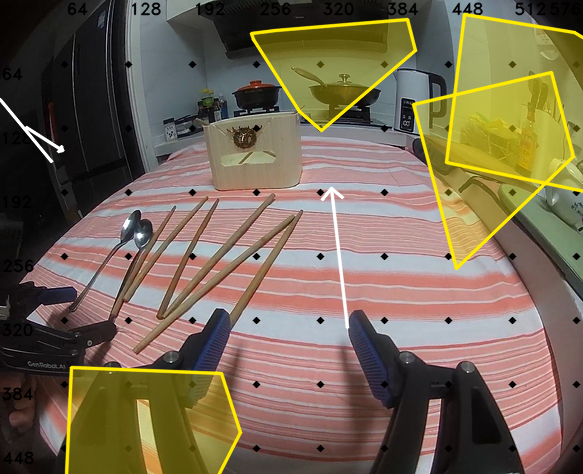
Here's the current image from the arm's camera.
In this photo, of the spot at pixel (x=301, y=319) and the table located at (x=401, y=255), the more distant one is the table located at (x=401, y=255).
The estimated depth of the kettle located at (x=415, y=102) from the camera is 52.2 centimeters.
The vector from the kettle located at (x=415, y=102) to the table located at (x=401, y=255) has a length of 65.6 centimeters.
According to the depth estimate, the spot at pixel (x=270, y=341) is 15.4 centimeters from the camera.
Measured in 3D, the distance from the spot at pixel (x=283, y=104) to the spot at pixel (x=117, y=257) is 126.1 centimeters.
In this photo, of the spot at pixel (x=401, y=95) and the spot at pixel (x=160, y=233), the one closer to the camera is the spot at pixel (x=160, y=233).
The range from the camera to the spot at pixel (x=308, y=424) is 10.3 centimeters.
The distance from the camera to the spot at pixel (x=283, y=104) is 112.4 centimeters.
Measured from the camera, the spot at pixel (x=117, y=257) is 25.1 centimeters away.
